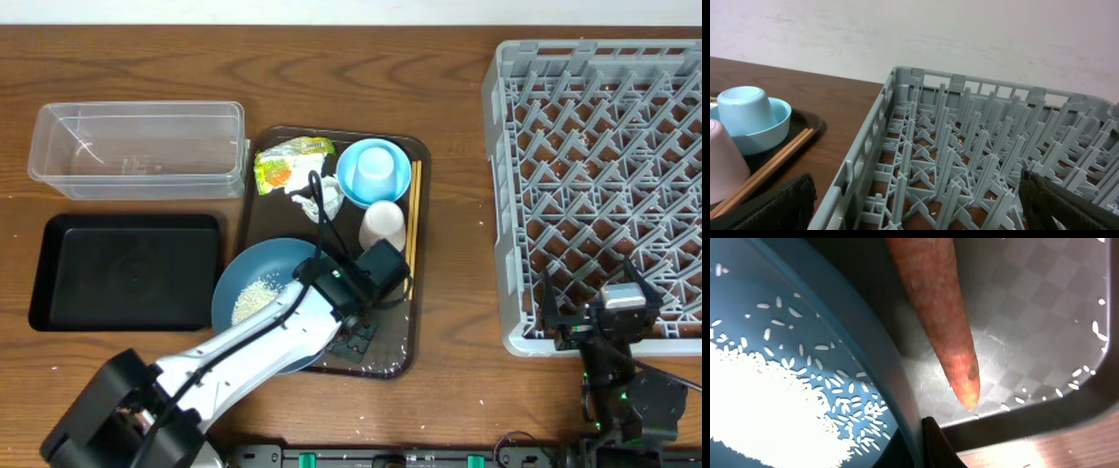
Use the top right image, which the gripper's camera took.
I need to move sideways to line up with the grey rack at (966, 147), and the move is 9.6 cm to the right.
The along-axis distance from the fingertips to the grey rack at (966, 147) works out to 24.5 cm.
